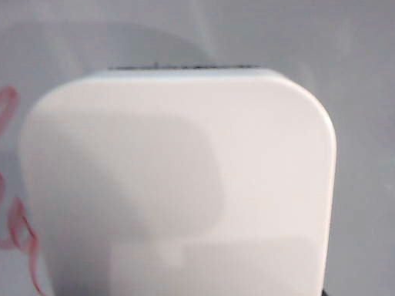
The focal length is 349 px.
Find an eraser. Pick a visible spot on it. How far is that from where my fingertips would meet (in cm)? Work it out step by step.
Where the fingertips would meet: at (201, 295), depth ≈ 9.6 cm
Eraser: at (185, 199), depth ≈ 7.8 cm
Forward = object depth - fingertip depth = 7.8 - 9.6 = -1.8 cm
Right of the fingertips ≈ -0.2 cm
Down from the fingertips ≈ -2.8 cm
Total distance = √(forward² + right² + down²) = √((-1.8)² + (-0.2)² + (-2.8)²) = 3.3 cm
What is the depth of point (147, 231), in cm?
8.0
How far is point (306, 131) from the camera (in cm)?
7.6
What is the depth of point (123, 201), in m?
0.08
